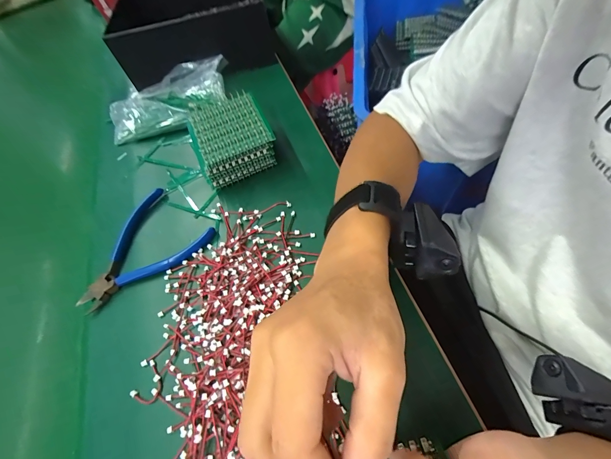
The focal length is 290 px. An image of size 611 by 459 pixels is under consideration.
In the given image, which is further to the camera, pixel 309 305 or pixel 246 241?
pixel 246 241

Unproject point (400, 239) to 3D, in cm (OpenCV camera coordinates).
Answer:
(7.1, 0.7, 22.1)

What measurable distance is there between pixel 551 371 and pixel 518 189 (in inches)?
6.37

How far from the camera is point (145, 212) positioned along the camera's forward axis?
348mm

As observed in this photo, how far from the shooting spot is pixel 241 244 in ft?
1.012

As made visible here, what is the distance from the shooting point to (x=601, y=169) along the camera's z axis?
0.204m

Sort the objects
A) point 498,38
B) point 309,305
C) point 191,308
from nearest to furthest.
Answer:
point 309,305, point 498,38, point 191,308

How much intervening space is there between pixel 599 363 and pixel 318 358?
32.5 cm

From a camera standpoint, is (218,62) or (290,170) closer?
(290,170)

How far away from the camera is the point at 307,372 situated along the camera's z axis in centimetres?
12.2

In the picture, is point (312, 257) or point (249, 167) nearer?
point (312, 257)

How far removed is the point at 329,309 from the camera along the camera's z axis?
0.140 meters

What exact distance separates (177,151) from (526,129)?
40.7cm

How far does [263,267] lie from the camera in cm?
28.5

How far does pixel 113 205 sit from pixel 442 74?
4.521 feet

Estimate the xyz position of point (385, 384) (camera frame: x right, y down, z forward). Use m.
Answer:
(0.036, 0.070, 0.134)

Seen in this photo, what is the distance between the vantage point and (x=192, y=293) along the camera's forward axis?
0.292 m

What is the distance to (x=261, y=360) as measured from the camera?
138 mm

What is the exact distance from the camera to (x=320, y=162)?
0.373 meters

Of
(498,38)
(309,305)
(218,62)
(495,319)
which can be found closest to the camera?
(309,305)

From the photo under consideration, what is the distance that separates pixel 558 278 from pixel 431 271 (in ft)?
0.596

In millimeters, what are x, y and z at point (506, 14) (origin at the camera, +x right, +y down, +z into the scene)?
(148, -158, 216)

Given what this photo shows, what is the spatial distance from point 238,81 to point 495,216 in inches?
16.62
